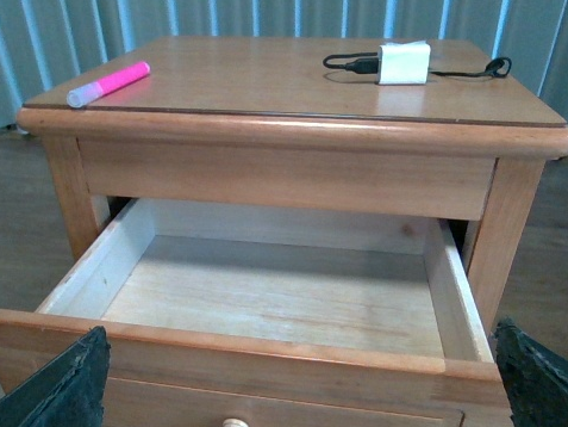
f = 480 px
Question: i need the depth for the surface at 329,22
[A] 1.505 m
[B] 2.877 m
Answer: A

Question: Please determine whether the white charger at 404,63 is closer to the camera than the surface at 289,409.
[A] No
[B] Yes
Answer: A

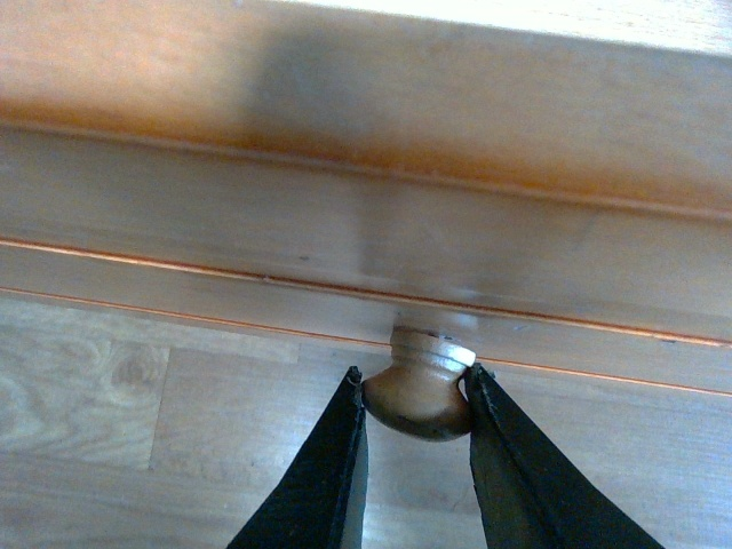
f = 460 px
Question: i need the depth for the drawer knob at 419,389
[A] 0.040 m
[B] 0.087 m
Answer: B

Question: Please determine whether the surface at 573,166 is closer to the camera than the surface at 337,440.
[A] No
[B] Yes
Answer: B

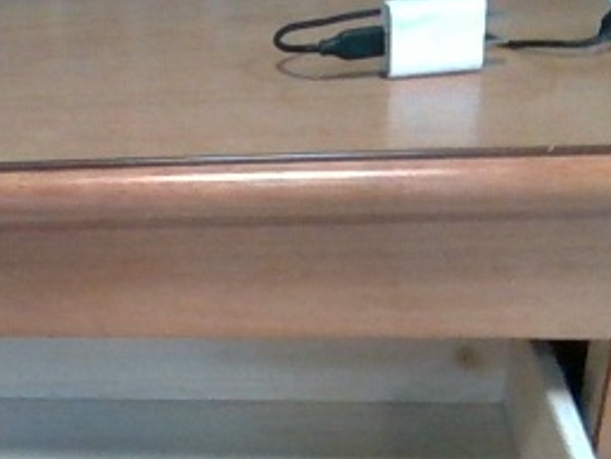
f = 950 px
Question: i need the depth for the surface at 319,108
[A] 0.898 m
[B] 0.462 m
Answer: B

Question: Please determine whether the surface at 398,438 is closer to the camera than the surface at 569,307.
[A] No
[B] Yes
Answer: A

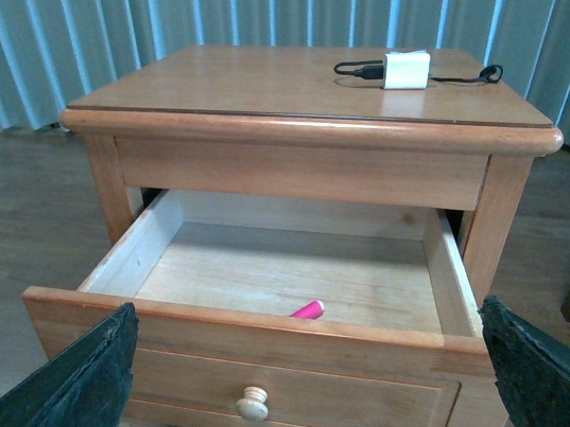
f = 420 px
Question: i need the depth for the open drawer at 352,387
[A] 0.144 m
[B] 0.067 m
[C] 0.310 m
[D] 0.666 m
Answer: C

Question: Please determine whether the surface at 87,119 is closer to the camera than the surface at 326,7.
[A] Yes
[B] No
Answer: A

